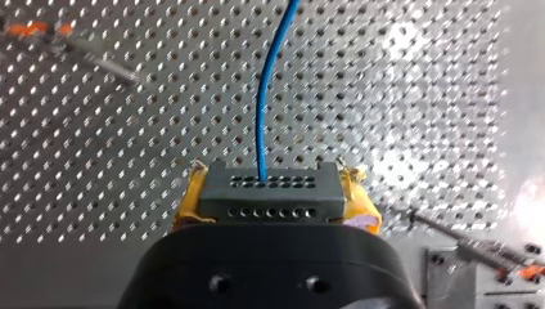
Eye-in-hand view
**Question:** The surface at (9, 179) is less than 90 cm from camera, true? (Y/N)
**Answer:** Y

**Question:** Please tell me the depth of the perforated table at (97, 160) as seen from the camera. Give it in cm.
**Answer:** 37.9 cm

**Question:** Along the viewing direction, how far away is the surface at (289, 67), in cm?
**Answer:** 38.4 cm

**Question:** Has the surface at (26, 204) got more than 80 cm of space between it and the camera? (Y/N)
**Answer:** N

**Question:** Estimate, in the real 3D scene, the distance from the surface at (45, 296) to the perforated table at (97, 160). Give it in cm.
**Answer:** 14.3 cm

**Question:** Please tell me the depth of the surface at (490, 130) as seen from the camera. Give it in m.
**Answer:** 0.397 m

